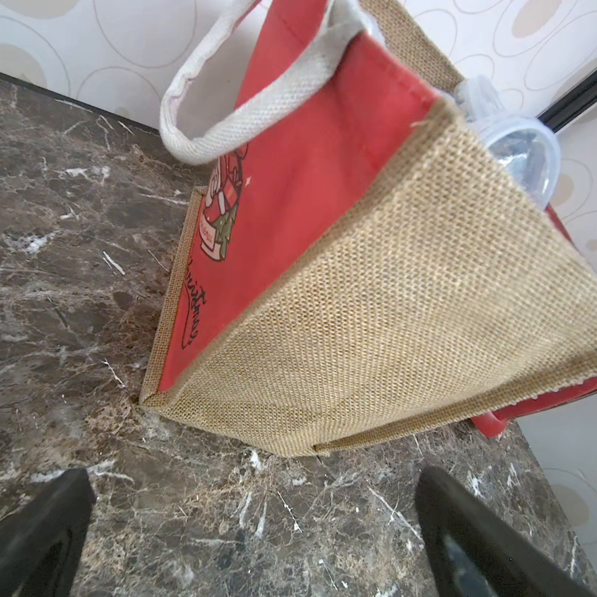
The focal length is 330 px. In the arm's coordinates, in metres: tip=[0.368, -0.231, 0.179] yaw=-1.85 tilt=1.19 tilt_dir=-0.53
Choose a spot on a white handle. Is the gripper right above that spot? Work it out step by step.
White handle: at (311, 71)
Spot straight below the gripper: (113, 532)
Error right in the picture ≈ -0.009 m, after correcting for the viewing angle (in raw pixels, the point is right of the landing spot)
Error up in the picture ≈ 0.124 m
Picture right, in the arm's axes = (cos(yaw), sin(yaw)) = (cos(-1.85), sin(-1.85)) = (-0.276, -0.961)
Picture up, in the arm's axes = (-sin(yaw), cos(yaw)) = (0.961, -0.276)
Move = error right * picture right + error up * picture up = -0.009 * (-0.276, -0.961) + 0.124 * (0.961, -0.276) = (0.122, -0.026) m
Target = tip + move = (0.368, -0.231) + (0.122, -0.026) = (0.490, -0.257) m
Distance to move = sqrt(0.122^2 + (-0.026)^2) = 0.125 m
Lined up (within 0.02 m)? 0.125 >= 0.02, so no
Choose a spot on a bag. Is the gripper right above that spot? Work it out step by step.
Bag: at (383, 301)
Spot straight below the gripper: (113, 532)
Error right in the picture ≈ 0.040 m
Error up in the picture ≈ 0.058 m
Picture right, in the arm's axes = (cos(yaw), sin(yaw)) = (cos(-1.85), sin(-1.85)) = (-0.276, -0.961)
Picture up, in the arm's axes = (-sin(yaw), cos(yaw)) = (0.961, -0.276)
Move = error right * picture right + error up * picture up = 0.040 * (-0.276, -0.961) + 0.058 * (0.961, -0.276) = (0.045, -0.054) m
Target = tip + move = (0.368, -0.231) + (0.045, -0.054) = (0.413, -0.285) m
Distance to move = sqrt(0.045^2 + (-0.054)^2) = 0.070 m
Lined up (within 0.02 m)? 0.070 >= 0.02, so no
